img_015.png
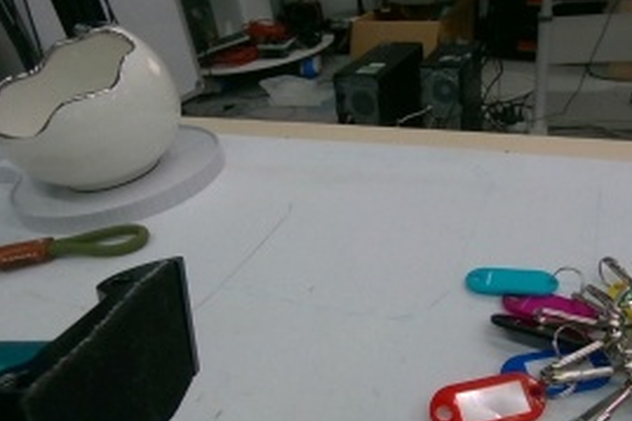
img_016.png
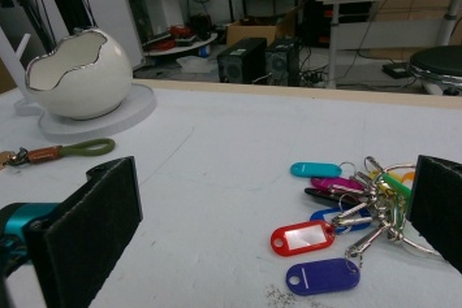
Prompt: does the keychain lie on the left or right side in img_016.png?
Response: Left

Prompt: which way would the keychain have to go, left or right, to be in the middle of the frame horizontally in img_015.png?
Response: Right

